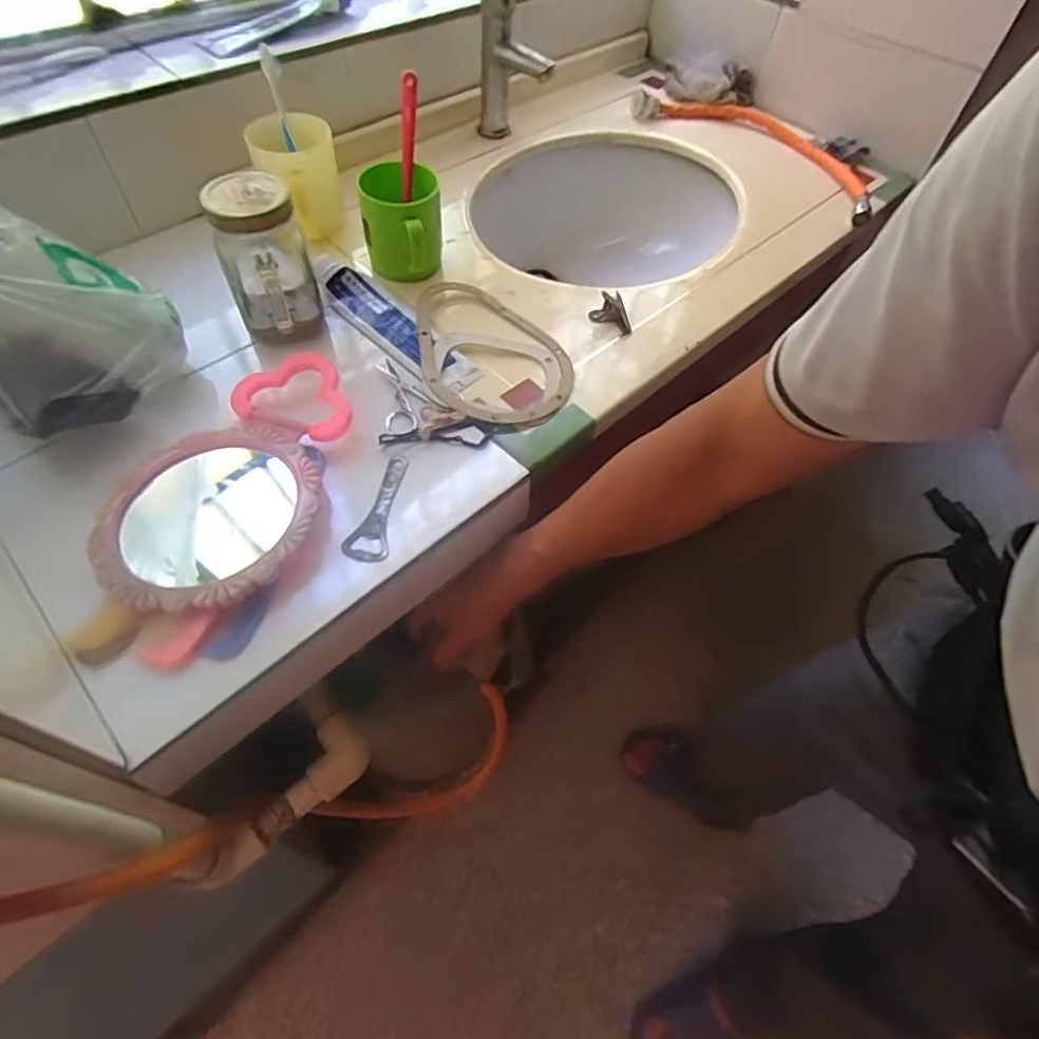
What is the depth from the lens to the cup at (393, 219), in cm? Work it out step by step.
Edge pixels: (396, 160), (396, 282)
True size across the view ≈ 13.2 cm
Apparent size = 282 - 160 = 122 px
Focal length ≈ 590 px
Depth = focal length × true size / apparent size = 590 × 13.2 / 122 = 63.8 cm
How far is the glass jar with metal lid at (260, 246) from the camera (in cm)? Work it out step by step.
Edge pixels: (236, 171), (290, 342)
True size across the view ≈ 16.4 cm
Apparent size = √((290 - 236)² + (342 - 171)²) = 179 px
Depth = focal length × true size / apparent size = 590 × 16.4 / 179 = 54.1 cm
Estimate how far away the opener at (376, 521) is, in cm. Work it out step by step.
Edge pixels: (407, 460), (350, 559)
True size across the view ≈ 9.5 cm
Apparent size = √((407 - 350)² + (559 - 460)²) = 114 px
Depth = focal length × true size / apparent size = 590 × 9.5 / 114 = 49.2 cm
